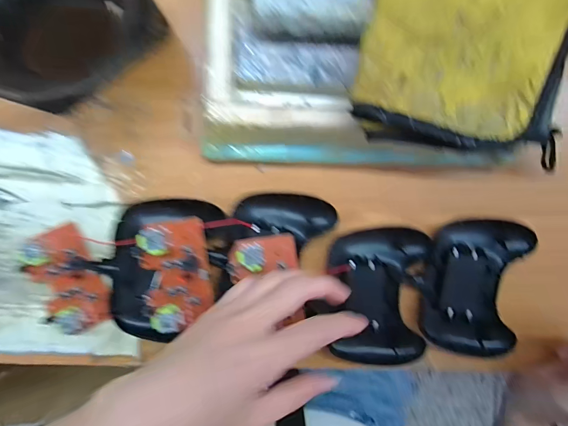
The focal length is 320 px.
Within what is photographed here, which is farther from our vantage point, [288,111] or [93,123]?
[93,123]

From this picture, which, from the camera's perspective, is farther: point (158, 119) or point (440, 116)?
point (158, 119)

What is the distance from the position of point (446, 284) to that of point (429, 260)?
29 millimetres

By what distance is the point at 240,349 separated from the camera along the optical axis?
0.568 ft

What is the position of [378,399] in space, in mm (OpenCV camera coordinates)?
(117, 230, 397)

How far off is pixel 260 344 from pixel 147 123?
8.32 inches

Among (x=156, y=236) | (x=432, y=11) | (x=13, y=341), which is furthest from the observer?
(x=13, y=341)

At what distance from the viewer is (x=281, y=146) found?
0.268 m

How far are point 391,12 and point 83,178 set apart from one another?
273 mm

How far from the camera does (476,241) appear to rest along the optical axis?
29.6 centimetres

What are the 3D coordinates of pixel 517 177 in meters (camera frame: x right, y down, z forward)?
(0.210, -0.032, 0.289)

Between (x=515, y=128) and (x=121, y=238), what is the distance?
1.033 feet

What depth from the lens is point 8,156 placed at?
0.276m

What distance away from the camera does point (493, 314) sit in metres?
0.291

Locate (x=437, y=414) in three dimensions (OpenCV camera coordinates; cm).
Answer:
(54.4, 71.4, 113.7)

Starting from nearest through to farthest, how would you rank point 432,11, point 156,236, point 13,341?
point 432,11 → point 156,236 → point 13,341

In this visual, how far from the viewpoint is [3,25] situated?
183 mm

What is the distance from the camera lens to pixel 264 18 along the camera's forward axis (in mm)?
233

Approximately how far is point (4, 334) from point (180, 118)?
25.0cm

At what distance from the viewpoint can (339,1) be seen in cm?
23.5

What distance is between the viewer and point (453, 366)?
30.0cm

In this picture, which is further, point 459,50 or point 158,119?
point 158,119
